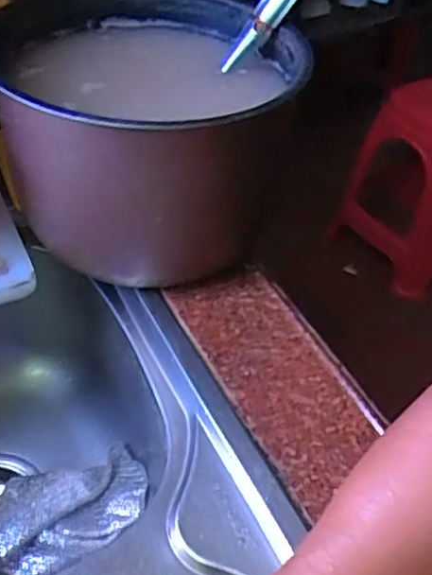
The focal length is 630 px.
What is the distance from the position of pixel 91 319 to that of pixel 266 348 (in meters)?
0.227

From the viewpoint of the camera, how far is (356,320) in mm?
1911

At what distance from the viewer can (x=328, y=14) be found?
5.718ft

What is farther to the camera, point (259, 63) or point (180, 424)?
point (259, 63)

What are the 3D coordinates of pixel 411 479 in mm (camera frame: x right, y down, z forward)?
(94, 92, 297)

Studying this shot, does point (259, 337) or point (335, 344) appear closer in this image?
point (259, 337)

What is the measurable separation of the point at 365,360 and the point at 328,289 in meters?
0.266

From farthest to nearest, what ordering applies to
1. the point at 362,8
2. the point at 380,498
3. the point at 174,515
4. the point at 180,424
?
the point at 362,8
the point at 180,424
the point at 174,515
the point at 380,498

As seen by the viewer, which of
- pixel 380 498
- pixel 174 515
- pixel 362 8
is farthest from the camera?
pixel 362 8

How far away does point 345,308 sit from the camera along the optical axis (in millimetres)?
1897

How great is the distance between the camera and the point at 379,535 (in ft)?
0.946

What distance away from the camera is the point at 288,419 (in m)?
0.420

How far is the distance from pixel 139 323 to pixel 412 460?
24.4 cm

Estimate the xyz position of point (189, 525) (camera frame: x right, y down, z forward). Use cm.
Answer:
(-1.6, 14.0, 36.8)

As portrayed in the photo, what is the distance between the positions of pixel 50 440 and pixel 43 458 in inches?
0.94

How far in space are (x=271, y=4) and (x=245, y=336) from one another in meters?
0.254

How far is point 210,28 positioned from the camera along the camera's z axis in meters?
0.542

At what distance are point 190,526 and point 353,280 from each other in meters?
1.568

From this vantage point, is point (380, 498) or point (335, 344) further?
point (335, 344)

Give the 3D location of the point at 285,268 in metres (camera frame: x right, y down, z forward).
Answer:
(0.206, -0.057, 1.871)

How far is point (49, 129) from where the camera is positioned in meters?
0.382

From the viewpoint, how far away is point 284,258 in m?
1.878

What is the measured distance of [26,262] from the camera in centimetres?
48.9
